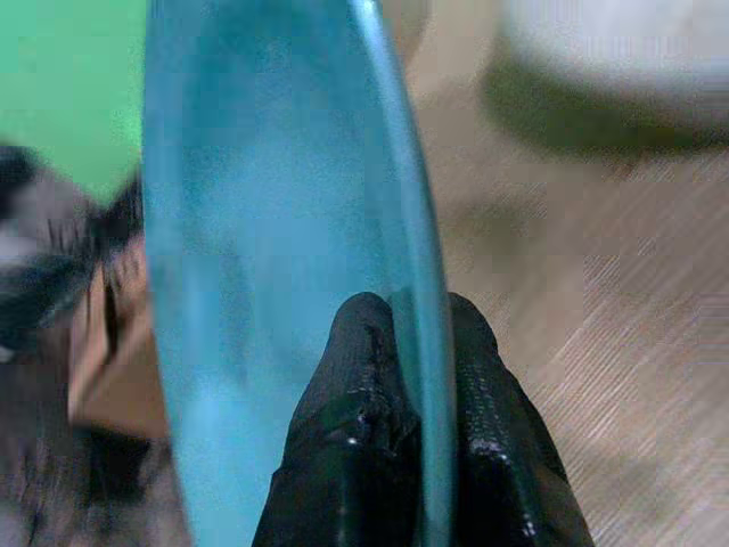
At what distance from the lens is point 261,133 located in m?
0.137

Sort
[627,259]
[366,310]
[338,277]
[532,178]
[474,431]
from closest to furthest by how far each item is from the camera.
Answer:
[474,431] < [366,310] < [338,277] < [627,259] < [532,178]

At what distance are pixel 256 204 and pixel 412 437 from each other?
0.107 meters

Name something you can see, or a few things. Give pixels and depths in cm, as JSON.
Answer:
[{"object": "teal plate", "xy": [261, 261], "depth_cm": 16.1}]

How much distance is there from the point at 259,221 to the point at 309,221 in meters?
0.034

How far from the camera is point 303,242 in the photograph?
13.1cm

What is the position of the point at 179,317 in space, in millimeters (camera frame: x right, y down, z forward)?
(-86, 23, 214)

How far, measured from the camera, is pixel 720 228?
0.463 ft

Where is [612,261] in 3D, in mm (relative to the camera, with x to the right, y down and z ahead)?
(85, -2, 157)

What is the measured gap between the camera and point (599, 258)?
0.160 metres

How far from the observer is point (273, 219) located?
14.4cm

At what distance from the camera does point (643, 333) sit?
142 mm

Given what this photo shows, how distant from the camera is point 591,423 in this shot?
139 mm

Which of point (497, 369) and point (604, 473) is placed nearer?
point (497, 369)

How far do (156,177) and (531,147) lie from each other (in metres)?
0.164

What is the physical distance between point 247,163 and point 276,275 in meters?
0.037

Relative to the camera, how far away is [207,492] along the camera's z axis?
185mm

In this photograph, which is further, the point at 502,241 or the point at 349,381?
the point at 502,241
